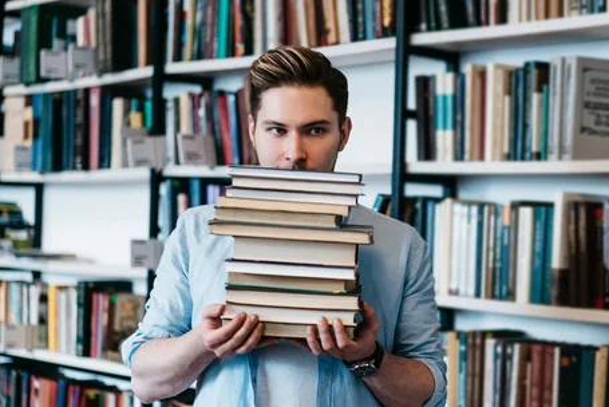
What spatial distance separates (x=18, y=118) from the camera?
4.38 metres

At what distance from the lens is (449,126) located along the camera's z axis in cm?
289

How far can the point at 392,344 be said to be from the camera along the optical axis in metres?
1.73

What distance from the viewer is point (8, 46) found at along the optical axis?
4685mm

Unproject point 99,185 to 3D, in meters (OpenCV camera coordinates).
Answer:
(-0.81, -0.07, 4.44)

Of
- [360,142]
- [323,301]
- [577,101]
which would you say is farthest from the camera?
[360,142]

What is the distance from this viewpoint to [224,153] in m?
3.59

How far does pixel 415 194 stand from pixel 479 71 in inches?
22.0

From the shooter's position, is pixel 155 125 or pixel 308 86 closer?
pixel 308 86

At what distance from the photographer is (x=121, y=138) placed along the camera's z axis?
389 centimetres

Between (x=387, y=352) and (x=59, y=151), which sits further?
(x=59, y=151)

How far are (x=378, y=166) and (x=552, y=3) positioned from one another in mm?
668

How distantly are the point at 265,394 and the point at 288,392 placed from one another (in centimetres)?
3

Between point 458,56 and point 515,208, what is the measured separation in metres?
0.61

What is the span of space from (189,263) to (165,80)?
222 centimetres

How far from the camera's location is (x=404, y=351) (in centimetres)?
172

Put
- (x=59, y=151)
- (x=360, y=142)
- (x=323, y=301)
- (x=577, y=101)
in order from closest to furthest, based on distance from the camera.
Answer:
(x=323, y=301) → (x=577, y=101) → (x=360, y=142) → (x=59, y=151)

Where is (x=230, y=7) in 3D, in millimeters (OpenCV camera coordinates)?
(-234, -623, 3554)

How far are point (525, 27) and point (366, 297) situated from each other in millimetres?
1222

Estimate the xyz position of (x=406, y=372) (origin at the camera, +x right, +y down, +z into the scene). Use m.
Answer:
(0.15, 0.25, 1.65)

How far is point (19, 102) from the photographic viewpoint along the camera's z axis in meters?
4.38

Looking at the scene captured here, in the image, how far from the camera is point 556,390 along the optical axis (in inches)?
102
